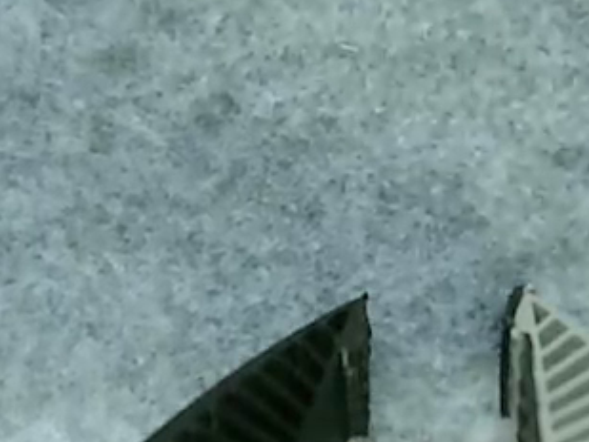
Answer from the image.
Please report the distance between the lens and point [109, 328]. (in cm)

13.3 cm.

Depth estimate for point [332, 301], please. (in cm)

12.6 cm.

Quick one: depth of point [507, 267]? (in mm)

120 mm.

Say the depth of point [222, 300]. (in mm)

129 mm.

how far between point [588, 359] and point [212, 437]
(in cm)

4.7 cm.

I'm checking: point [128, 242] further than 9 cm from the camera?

Yes.

